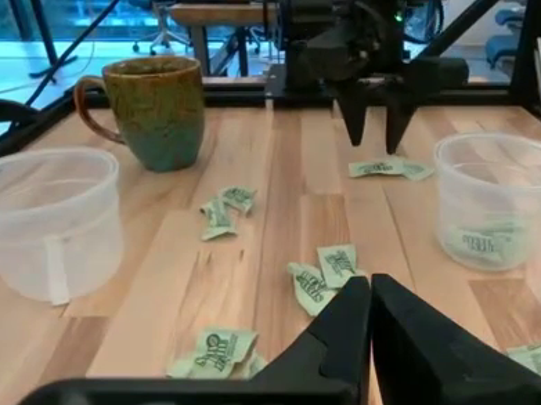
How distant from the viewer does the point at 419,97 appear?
42.4 cm

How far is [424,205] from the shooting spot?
0.453 m

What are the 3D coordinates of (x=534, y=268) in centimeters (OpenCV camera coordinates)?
(22.5, 5.7, 35.3)

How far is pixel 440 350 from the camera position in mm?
64

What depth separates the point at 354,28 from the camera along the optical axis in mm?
406

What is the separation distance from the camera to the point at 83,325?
0.335 meters

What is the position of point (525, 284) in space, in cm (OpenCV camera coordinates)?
(20.7, 6.6, 33.7)

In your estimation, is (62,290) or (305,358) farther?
(62,290)

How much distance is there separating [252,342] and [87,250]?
141 mm

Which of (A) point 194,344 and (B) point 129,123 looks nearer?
(A) point 194,344

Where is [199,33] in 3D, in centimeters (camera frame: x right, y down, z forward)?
(-32.1, -79.2, 219.2)

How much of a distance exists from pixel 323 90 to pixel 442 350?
725 millimetres

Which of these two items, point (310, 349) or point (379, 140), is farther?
point (379, 140)

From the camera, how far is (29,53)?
179.06 inches

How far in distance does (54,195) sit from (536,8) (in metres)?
0.712

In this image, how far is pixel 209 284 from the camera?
36.6 centimetres

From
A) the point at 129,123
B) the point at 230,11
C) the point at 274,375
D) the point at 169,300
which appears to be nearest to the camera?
the point at 274,375

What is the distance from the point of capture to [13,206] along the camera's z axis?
0.371m

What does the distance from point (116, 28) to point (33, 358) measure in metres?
4.467

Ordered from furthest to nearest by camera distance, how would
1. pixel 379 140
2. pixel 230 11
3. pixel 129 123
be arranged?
pixel 230 11 → pixel 379 140 → pixel 129 123

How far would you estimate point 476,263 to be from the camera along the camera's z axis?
1.175 feet

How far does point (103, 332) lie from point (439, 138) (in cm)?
49.1

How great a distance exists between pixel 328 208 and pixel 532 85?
1.600 ft
